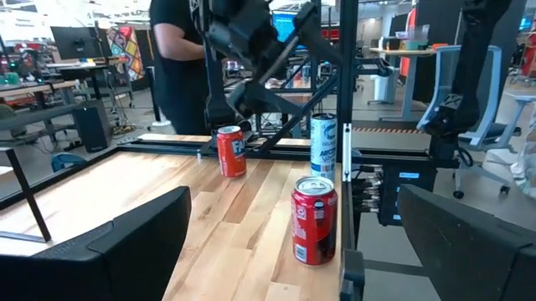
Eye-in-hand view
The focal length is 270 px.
Question: From the jaws, how far left or right is the red can at (313, 193)? Report lengths in m.
Answer: 0.048 m to the right

Question: How far forward until the jaws are level with the red can at (313, 193)? Report lengths in m.
Answer: About 0.228 m

